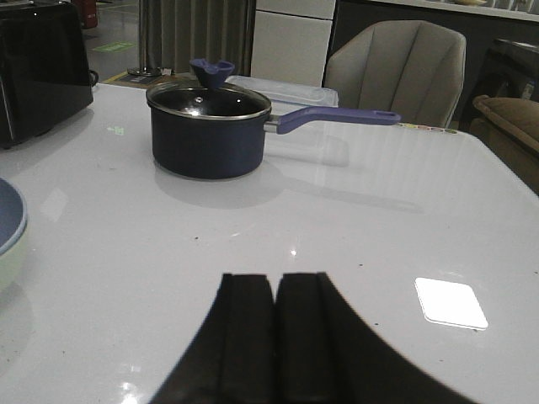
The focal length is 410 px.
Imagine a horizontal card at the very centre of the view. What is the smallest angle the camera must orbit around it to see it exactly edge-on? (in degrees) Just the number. 29
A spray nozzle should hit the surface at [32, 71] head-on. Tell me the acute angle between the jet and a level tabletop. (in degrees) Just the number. 2
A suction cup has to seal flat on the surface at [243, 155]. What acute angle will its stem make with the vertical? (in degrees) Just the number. 89
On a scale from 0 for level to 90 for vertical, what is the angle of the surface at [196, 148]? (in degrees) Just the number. 87
